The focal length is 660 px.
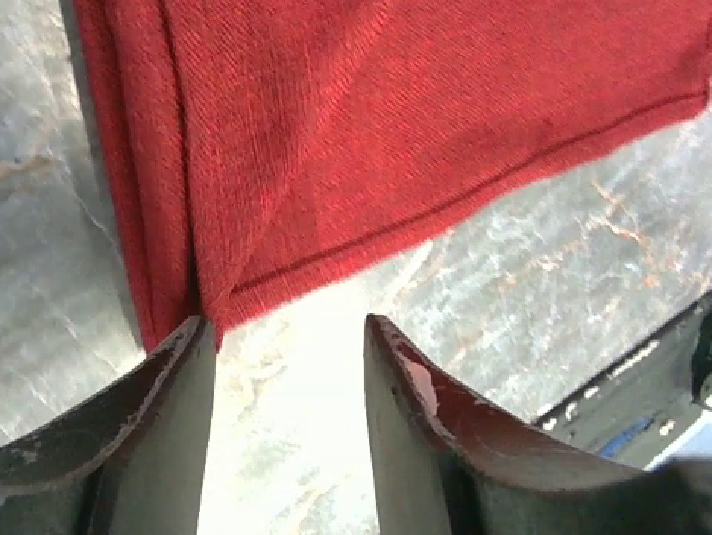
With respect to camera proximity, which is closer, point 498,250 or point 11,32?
point 11,32

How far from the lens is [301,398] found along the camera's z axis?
0.205m

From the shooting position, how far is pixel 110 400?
0.092m

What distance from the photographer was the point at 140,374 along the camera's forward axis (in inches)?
4.03

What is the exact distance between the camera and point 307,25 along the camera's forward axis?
146mm

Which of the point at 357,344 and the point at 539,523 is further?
the point at 357,344

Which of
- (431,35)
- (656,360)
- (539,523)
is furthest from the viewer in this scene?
(656,360)

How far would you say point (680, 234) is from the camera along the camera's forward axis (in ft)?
1.128

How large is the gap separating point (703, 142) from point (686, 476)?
32.6 centimetres

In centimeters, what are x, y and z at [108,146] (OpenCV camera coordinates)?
(-5.2, -2.5, 13.2)

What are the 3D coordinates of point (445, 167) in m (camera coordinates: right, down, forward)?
(0.027, -0.030, 0.201)

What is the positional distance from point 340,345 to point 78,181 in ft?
0.332

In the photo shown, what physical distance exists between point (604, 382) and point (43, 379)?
11.55 inches

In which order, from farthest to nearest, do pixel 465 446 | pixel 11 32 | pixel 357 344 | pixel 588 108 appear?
pixel 588 108 → pixel 357 344 → pixel 11 32 → pixel 465 446

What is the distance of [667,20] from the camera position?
0.249 meters

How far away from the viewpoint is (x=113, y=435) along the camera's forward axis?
8.0 cm

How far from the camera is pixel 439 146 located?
19.6 centimetres

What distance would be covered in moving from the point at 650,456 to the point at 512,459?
16.37 inches

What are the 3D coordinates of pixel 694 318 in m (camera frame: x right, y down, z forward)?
(0.198, 0.030, 0.405)

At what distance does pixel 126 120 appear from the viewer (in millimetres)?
132

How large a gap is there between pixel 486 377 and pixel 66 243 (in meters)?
0.187

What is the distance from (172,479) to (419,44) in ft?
0.429

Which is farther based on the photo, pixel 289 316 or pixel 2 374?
pixel 289 316
